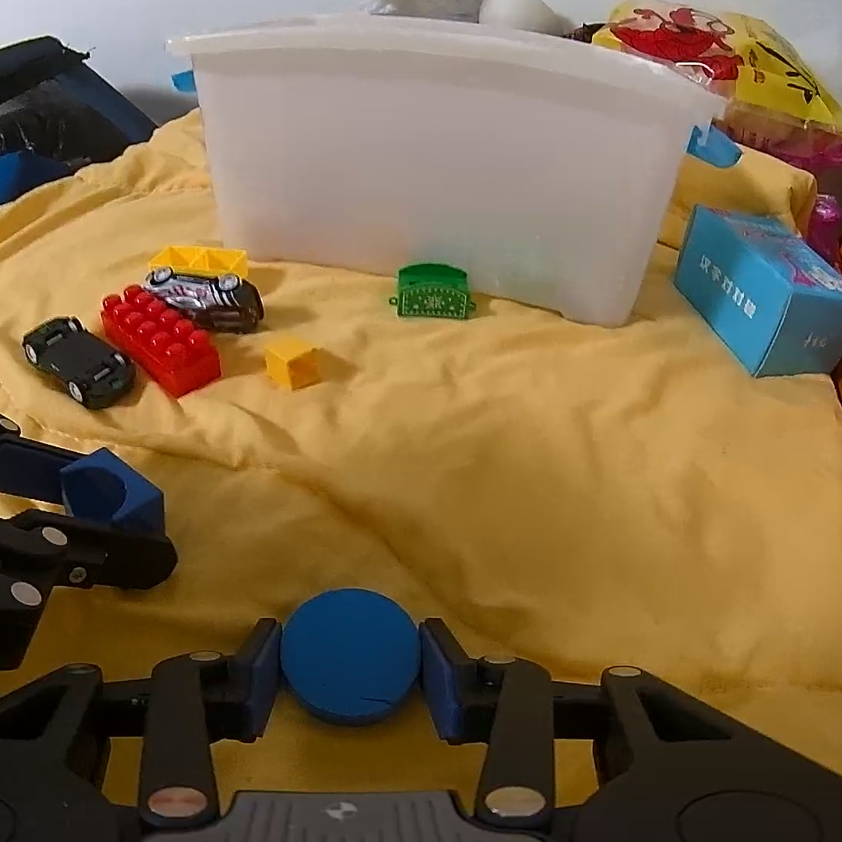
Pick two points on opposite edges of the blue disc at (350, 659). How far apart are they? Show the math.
Actual size ≈ 3.5 cm
Endpoints: (350, 588), (350, 725)
Size in the image = 725 − 588 = 137 px
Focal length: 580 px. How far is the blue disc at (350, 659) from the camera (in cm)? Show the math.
Depth = focal length × actual size / size in the image = 580 × 3.5 / 137 = 14.8 cm
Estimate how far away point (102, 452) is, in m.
0.174
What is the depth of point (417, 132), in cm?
22.7
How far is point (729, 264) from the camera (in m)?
0.266
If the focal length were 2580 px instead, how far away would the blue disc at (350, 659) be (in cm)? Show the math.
Depth = focal length × actual size / size in the image = 2580 × 3.5 / 137 = 65.9 cm
